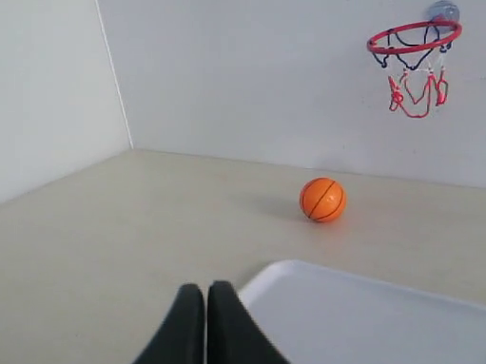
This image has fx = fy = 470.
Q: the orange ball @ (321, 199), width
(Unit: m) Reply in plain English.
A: From the image, the width of the orange ball @ (321, 199) is estimated at 0.058 m.
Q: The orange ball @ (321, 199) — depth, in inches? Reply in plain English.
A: Looking through the camera, the orange ball @ (321, 199) is about 23.4 in away.
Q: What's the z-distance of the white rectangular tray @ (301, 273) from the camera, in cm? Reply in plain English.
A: In camera coordinates, the white rectangular tray @ (301, 273) has a depth of 53.2 cm.
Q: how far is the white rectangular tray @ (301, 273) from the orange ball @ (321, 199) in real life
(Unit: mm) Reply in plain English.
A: The real-world distance between the orange ball @ (321, 199) and the white rectangular tray @ (301, 273) is approximately 111 mm.
